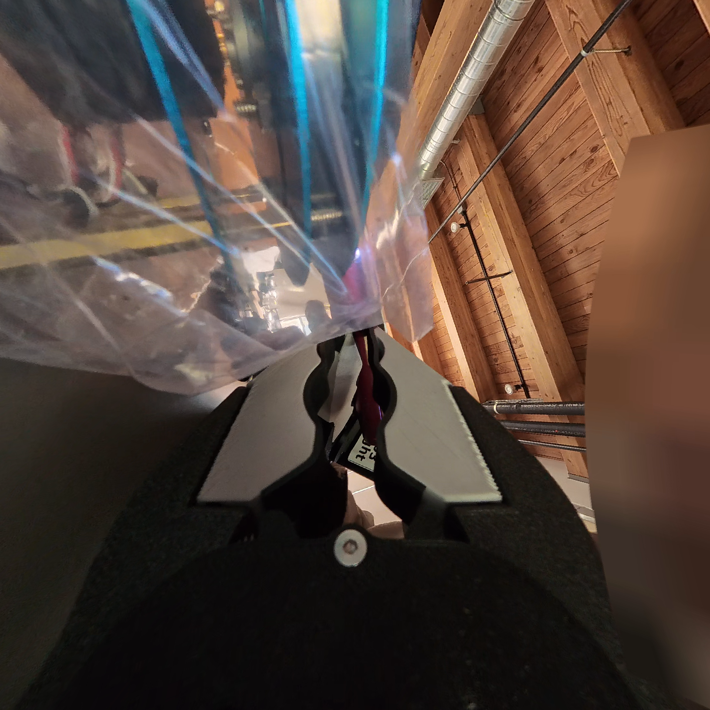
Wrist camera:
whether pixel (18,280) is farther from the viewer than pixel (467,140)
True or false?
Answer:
false
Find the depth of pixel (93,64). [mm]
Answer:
35 mm
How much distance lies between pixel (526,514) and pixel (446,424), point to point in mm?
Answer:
26 mm
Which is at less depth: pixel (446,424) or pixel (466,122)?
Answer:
pixel (446,424)
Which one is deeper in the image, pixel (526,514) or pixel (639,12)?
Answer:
pixel (639,12)
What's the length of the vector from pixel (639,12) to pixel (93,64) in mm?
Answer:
3401 mm
